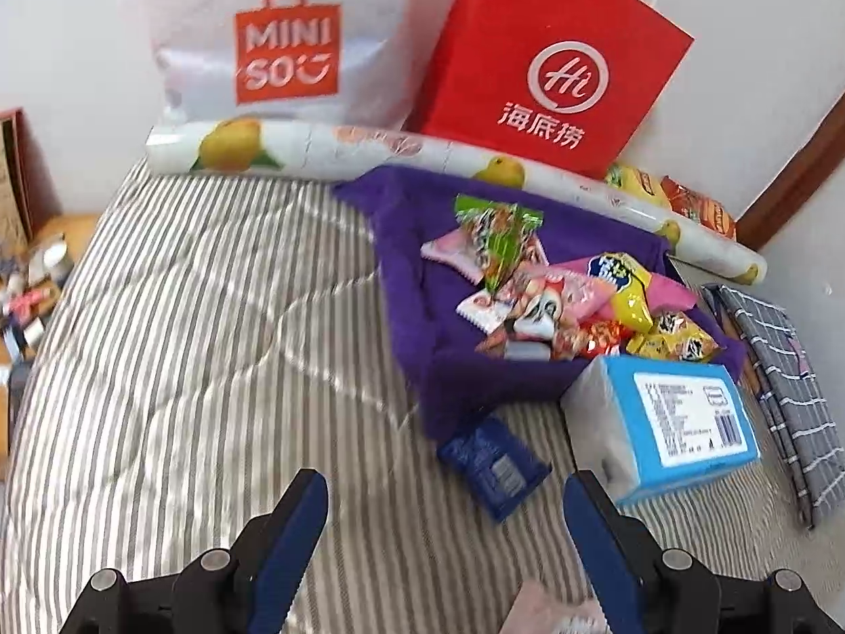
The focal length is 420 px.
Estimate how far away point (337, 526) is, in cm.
20.0
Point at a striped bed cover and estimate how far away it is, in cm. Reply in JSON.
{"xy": [213, 354], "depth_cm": 22.6}
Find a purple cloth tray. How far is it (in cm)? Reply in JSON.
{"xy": [461, 385], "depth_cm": 23.9}
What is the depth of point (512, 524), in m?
0.23
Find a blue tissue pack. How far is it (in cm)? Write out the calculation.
Pixel: (495, 465)
Opposite edges: (462, 433), (526, 497)
Size in the image = √((526 − 462)² + (497 − 433)²) = 91 px
Actual size ≈ 5.3 cm
Depth = focal length × actual size ÷ size in the image = 420 × 5.3 ÷ 91 = 24.5 cm
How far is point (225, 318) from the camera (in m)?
0.24
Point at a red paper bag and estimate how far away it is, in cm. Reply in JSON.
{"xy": [548, 64], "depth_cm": 31.4}
